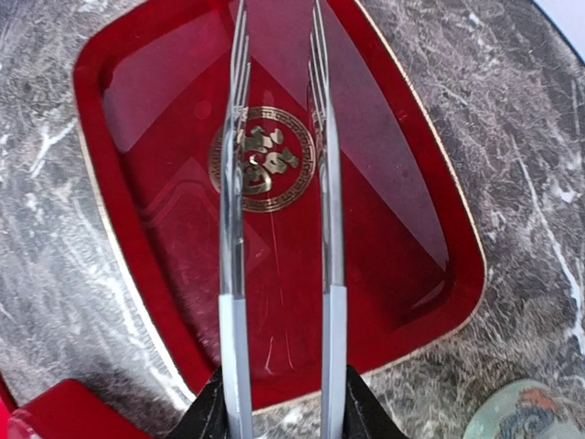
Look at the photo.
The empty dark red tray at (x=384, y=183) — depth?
about 153 mm
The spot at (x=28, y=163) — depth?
about 171 mm
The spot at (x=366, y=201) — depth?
about 154 mm
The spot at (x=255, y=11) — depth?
about 157 mm
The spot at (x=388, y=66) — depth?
about 138 mm
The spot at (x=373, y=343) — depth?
about 152 mm
